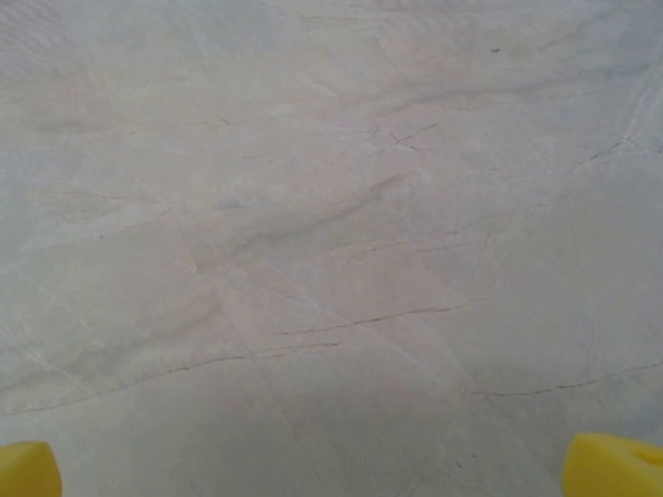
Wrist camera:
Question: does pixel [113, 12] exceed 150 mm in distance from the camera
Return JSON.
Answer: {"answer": true}

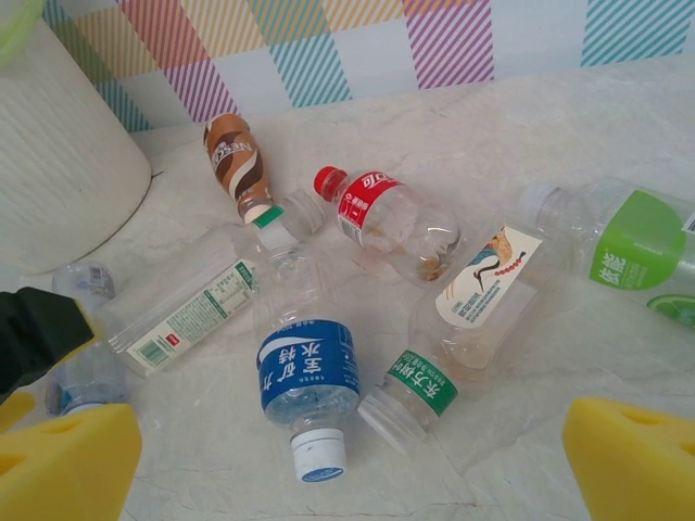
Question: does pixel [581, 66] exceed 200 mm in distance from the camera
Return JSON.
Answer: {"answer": true}

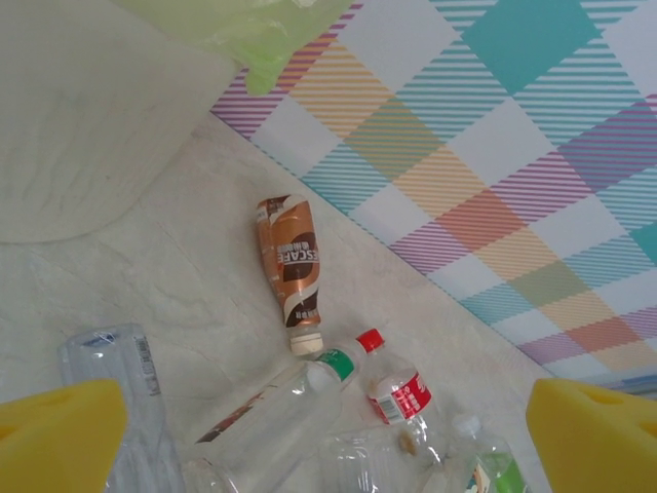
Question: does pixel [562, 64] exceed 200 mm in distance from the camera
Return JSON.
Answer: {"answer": true}

